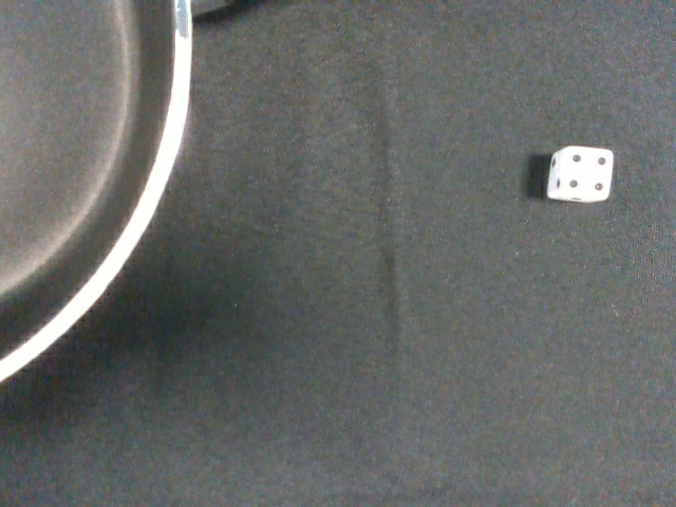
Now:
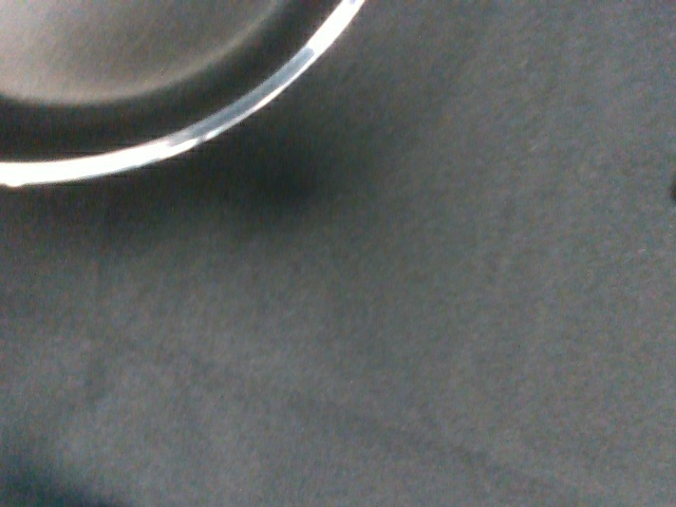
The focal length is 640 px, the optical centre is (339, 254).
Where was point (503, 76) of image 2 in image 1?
[339, 147]
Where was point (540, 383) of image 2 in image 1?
[474, 404]
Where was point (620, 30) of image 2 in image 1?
[424, 71]
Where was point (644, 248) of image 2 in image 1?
[518, 250]
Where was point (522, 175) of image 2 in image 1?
[388, 226]
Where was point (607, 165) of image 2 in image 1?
[458, 190]
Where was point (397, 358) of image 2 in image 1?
[341, 429]
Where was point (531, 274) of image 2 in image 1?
[430, 309]
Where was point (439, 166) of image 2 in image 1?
[314, 244]
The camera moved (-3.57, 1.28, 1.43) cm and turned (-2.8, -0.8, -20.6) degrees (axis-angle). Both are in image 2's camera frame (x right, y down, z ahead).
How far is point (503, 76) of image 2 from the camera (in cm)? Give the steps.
Same point in image 1: (339, 147)
Lens distortion: small
Corrected for the turn = (339, 147) rotated by (2.8, 0.8, 20.6) degrees = (391, 124)
Shift in x = 391 - 503 = -112 px
Pixels from centre = 391 - 339 = 52 px
Depth = (focal length × move right - pixels from centre × move ahead) / shift = (640 × (-3.57) - 52 × 1.43) / (-112) = (-2284.8 - 74.36) / (-112) = -2359.16 / (-112) = 21.1 cm
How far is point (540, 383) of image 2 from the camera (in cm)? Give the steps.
Same point in image 1: (474, 404)
Lens distortion: small
Corrected for the turn = (474, 404) rotated by (2.8, 0.8, 20.6) degrees = (426, 411)
Shift in x = 426 - 540 = -114 px
Pixels from centre = 426 - 339 = 87 px
Depth = (focal length × move right - pixels from centre × move ahead) / shift = (640 × (-3.57) - 87 × 1.43) / (-114) = (-2284.8 - 124.41) / (-114) = -2409.21 / (-114) = 21.1 cm
